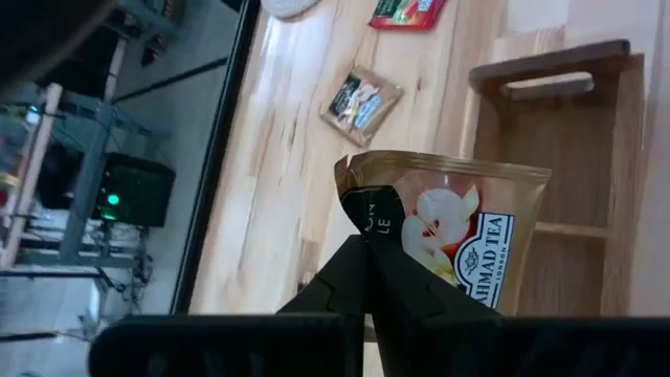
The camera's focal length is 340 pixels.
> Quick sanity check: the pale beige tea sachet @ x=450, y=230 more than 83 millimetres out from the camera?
yes
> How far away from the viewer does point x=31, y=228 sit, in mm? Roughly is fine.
about 1854 millimetres
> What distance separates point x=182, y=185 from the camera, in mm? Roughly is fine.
about 2133 millimetres
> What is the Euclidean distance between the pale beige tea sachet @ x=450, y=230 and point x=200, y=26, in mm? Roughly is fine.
about 3049 millimetres
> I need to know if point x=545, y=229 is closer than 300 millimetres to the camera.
yes
